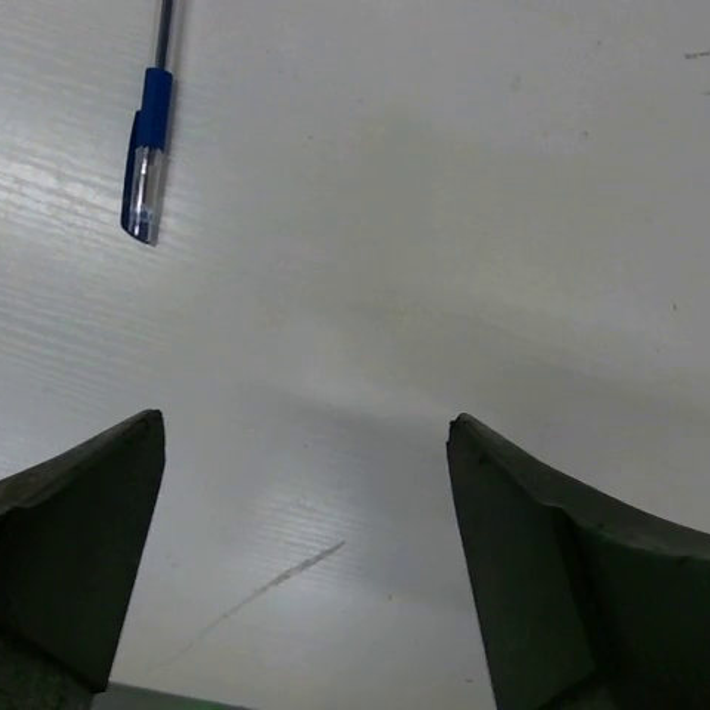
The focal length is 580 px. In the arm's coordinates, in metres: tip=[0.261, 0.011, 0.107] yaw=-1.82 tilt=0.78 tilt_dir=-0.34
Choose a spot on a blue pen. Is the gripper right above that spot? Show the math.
Blue pen: pixel (144, 184)
Going straight down, the gripper lands at: (295, 374)
Offset right in the picture ≈ -0.059 m
Offset up in the picture ≈ 0.077 m
Picture right, in the arm's axes = (cos(yaw), sin(yaw)) = (cos(-1.82), sin(-1.82)) = (-0.247, -0.969)
Picture up, in the arm's axes = (-sin(yaw), cos(yaw)) = (0.969, -0.247)
Move = offset right × picture right + offset up × picture up = -0.059 × (-0.247, -0.969) + 0.077 × (0.969, -0.247) = (0.089, 0.038) m
Target = tip + move = (0.261, 0.011) + (0.089, 0.038) = (0.350, 0.049) m
Length of the move = √(0.089² + 0.038²) = 0.097 m
Lined up (within 0.02 m)? 0.097 ≥ 0.02, so no
